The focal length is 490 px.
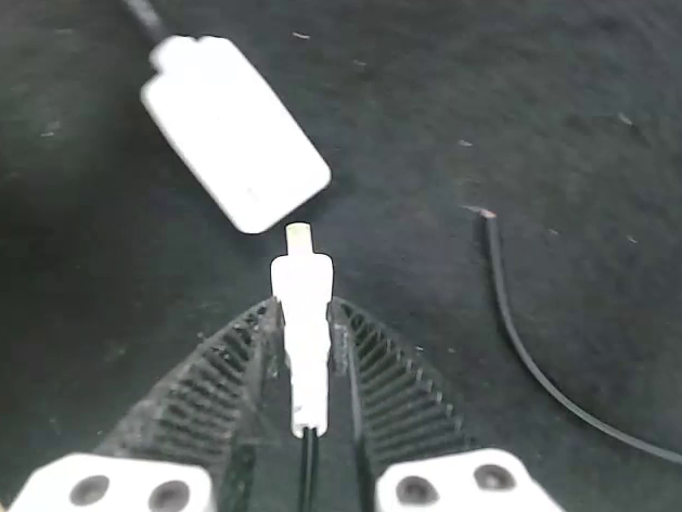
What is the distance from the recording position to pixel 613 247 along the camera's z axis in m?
0.16

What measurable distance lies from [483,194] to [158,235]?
0.341ft

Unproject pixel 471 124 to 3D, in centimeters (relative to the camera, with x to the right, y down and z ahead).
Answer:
(4.0, -4.1, 15.4)

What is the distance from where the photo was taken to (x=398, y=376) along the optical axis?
0.324ft

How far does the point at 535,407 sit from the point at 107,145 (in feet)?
0.54

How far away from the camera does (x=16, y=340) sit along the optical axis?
159 millimetres

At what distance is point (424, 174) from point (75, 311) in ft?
0.39

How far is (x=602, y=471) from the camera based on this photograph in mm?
175

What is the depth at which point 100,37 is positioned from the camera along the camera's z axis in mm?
144

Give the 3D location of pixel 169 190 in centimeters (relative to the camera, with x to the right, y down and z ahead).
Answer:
(-5.4, -2.1, 15.3)

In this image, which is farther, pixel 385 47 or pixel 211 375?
pixel 385 47

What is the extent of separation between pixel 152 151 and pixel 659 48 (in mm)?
160

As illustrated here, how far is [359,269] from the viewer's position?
0.524 feet

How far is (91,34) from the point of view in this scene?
144mm

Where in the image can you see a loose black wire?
(510, 324)

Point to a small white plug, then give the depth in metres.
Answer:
(305, 291), 0.126 metres

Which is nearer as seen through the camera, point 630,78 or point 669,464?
point 630,78

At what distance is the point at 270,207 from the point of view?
0.447 ft
